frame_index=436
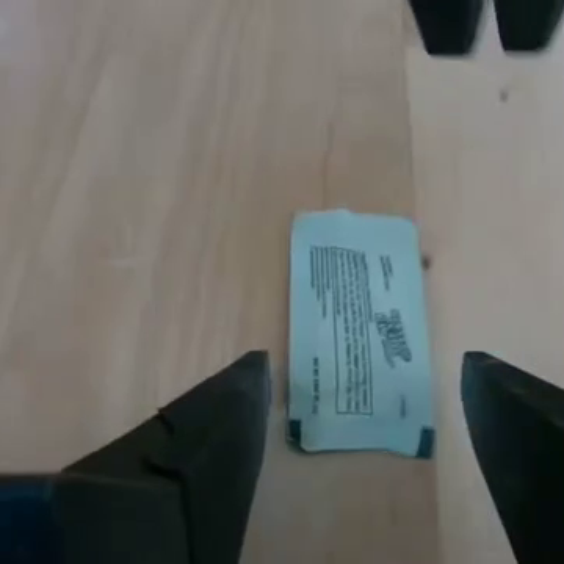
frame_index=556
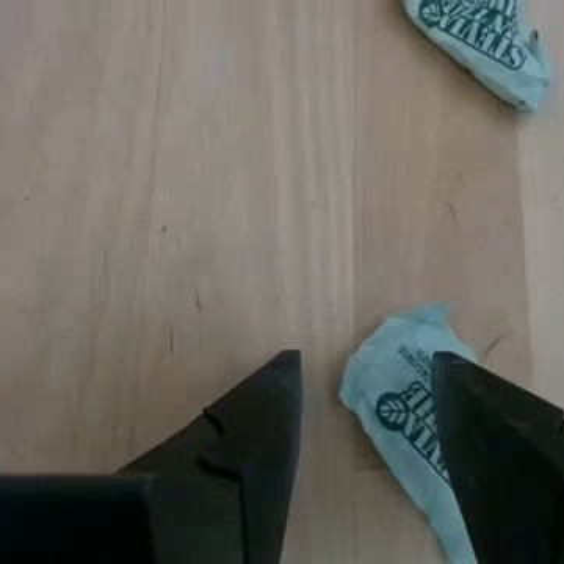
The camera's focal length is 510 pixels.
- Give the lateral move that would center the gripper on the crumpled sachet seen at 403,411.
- Right 0.9cm
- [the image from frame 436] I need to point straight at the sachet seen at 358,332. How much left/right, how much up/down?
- Left 0.1cm, up 0.4cm
